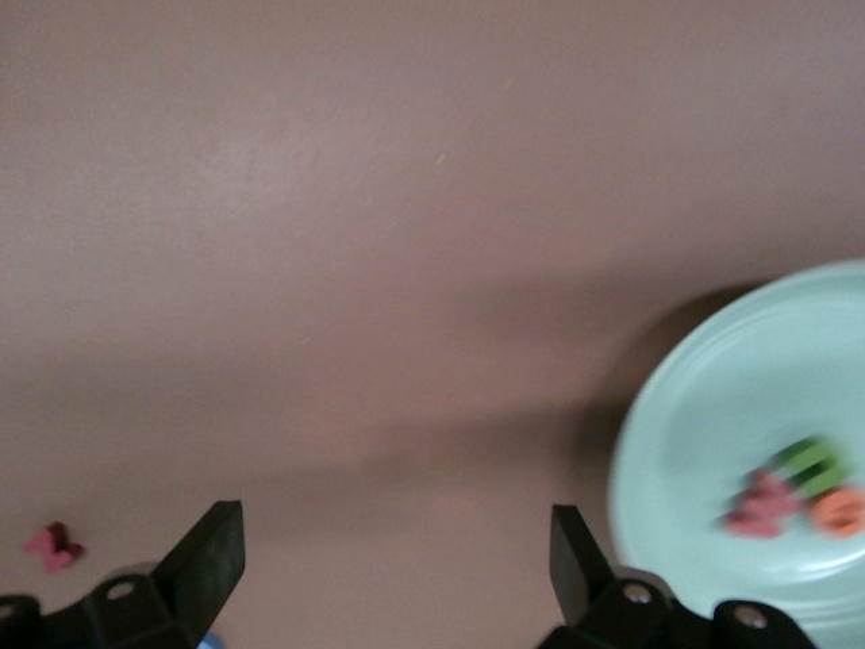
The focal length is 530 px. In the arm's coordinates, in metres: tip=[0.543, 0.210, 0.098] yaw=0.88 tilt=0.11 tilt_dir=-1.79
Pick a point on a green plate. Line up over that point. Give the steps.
Green plate: at (730, 446)
Where the gripper would land: (433, 409)
Offset right in the image ≈ 0.146 m
Offset up in the image ≈ -0.015 m
Image right, in the arm's axes = (cos(yaw), sin(yaw)) = (cos(0.88), sin(0.88)) = (0.637, 0.771)
Image up, in the arm's axes = (-sin(yaw), cos(yaw)) = (-0.771, 0.637)
Move = offset right · image right + offset up · image up = 0.146 · (0.637, 0.771) + (-0.015) · (-0.771, 0.637) = (0.105, 0.103) m
New position = tip + move = (0.543, 0.210) + (0.105, 0.103) = (0.648, 0.313) m
Length of the move = √(0.105² + 0.103²) = 0.147 m
Lined up to begin with (within 0.02 m)? 0.147 ≥ 0.02, so no
